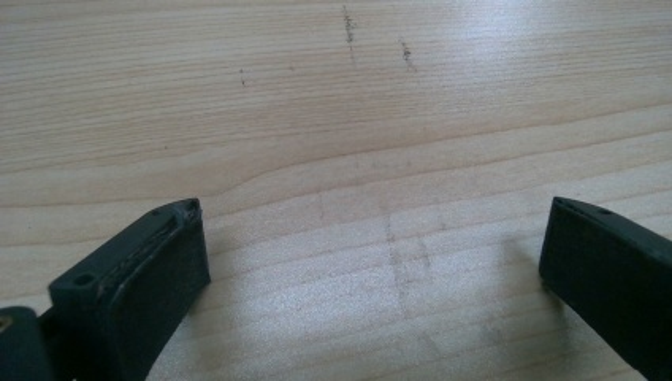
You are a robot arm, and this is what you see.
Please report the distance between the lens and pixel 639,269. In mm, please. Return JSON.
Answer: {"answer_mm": 64}
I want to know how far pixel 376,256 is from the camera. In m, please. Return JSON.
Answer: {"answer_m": 0.102}
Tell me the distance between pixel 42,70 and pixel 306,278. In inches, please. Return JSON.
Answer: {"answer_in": 5.2}
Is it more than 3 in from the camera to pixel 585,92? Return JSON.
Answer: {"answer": true}
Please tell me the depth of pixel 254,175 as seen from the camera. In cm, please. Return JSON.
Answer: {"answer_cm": 11.4}
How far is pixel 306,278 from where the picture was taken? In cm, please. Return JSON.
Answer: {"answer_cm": 9.9}
